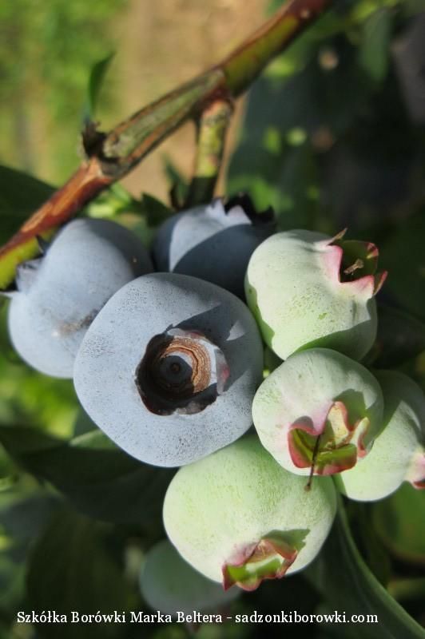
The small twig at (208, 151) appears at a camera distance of 11.6 cm.
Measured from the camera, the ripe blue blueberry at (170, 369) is 8.8 cm away.
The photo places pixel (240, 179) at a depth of 17.0 cm.
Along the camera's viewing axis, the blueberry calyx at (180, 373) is 8.9 cm out.
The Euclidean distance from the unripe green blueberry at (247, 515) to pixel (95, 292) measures 2.7 cm.
